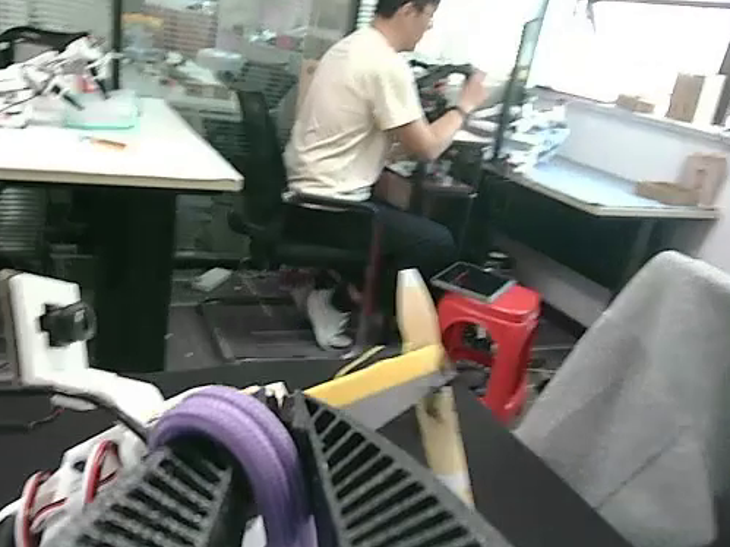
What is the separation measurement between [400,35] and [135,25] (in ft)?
3.649

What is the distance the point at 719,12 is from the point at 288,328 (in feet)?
6.535

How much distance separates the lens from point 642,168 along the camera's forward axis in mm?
2676

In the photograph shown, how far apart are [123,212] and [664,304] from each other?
121.6cm

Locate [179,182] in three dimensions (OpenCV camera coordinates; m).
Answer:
(-0.417, -0.205, 1.472)

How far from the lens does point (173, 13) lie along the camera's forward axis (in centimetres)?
248.6

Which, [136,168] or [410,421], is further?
[136,168]

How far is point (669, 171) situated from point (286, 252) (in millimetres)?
1543

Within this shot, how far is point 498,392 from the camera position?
6.278 ft

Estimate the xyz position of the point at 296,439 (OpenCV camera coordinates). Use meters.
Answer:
(-0.013, 0.031, 0.120)

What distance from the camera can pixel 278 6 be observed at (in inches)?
104.04

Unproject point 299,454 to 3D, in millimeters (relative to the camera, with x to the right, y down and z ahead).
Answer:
(-12, 33, 118)

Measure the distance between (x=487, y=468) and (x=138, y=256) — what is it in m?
1.170

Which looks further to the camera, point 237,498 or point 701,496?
point 701,496

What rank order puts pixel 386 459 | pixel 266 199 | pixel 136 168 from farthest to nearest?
1. pixel 266 199
2. pixel 136 168
3. pixel 386 459

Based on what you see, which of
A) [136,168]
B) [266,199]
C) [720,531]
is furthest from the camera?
[266,199]

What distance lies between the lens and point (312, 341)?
229.1 centimetres

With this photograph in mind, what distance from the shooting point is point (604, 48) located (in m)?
2.982

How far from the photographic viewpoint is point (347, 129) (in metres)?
1.903

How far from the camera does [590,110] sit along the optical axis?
288.0 cm

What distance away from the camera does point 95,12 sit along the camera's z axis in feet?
7.423

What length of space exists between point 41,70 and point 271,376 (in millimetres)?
1382

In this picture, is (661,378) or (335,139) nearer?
(661,378)
